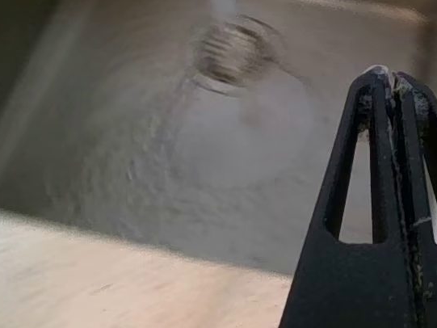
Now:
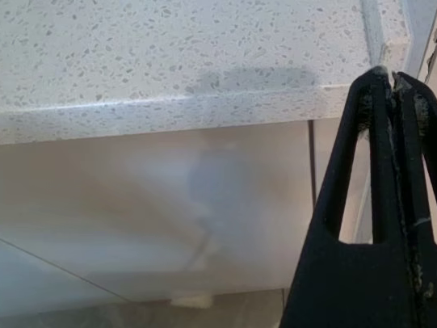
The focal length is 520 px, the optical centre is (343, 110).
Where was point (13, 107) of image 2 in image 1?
out of view
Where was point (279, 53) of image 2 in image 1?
out of view
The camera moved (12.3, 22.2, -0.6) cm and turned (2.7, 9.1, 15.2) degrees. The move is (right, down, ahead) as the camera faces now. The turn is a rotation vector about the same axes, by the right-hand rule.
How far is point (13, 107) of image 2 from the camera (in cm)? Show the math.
In image 1: out of view, so can't triangulate
Depth ≈ 28.4 cm
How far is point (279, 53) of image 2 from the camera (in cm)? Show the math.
In image 1: out of view, so can't triangulate
Depth ≈ 30.7 cm
